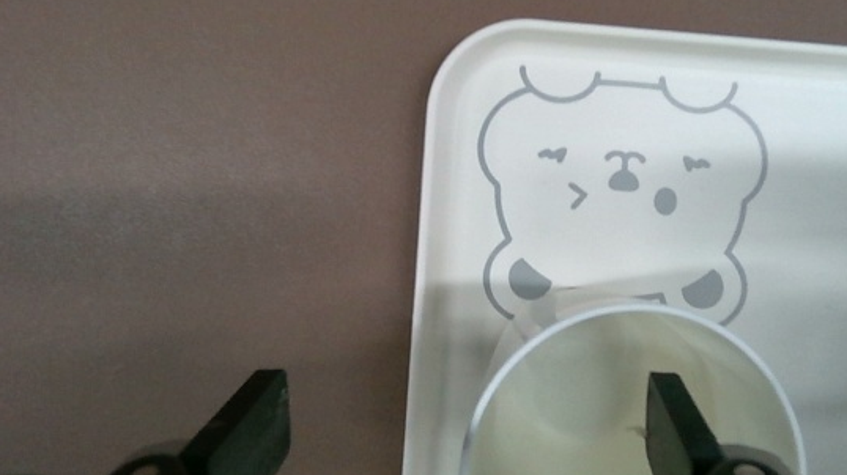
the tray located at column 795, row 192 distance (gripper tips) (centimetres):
14.0
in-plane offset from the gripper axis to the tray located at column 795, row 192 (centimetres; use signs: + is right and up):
[11.5, 5.1]
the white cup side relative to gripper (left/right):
right
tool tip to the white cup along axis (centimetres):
3.5
